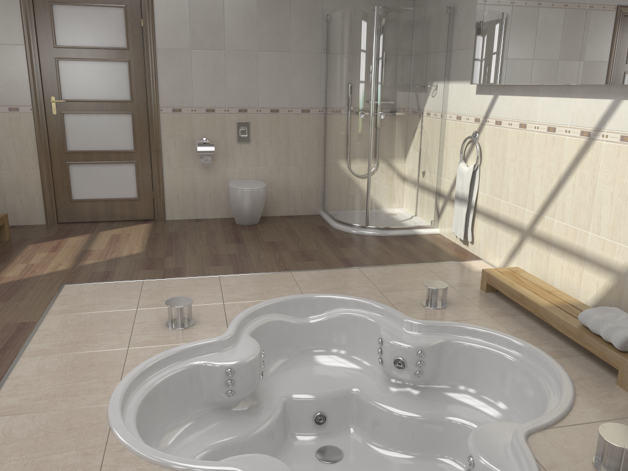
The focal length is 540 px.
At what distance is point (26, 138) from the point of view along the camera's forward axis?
480 centimetres

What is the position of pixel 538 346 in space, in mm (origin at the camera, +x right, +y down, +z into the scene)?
(1148, 570, 2785)

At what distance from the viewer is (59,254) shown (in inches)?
164

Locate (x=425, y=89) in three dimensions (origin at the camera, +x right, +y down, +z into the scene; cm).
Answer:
(94, -123, 457)

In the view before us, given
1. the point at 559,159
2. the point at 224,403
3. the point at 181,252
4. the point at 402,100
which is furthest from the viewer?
the point at 402,100

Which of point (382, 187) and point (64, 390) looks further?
point (382, 187)

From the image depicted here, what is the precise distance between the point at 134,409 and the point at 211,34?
3.67 meters

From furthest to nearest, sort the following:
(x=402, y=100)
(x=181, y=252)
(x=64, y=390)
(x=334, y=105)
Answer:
(x=334, y=105)
(x=402, y=100)
(x=181, y=252)
(x=64, y=390)

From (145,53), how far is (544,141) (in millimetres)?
3417

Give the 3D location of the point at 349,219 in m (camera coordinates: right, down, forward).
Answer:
(0.33, -0.15, 4.94)

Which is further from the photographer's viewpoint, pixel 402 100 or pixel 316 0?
pixel 316 0

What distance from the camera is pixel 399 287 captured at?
3575 mm

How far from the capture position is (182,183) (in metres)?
5.20

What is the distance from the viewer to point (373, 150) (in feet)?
15.3

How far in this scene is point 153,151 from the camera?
5.05m

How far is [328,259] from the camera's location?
4147 millimetres

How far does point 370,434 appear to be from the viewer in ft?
9.90

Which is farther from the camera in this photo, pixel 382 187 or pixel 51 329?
pixel 382 187

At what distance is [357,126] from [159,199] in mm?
1999

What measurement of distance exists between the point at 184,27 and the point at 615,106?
359cm

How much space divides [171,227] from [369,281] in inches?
84.7

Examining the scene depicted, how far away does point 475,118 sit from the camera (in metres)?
4.21

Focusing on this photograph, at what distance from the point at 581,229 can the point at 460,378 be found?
3.60ft
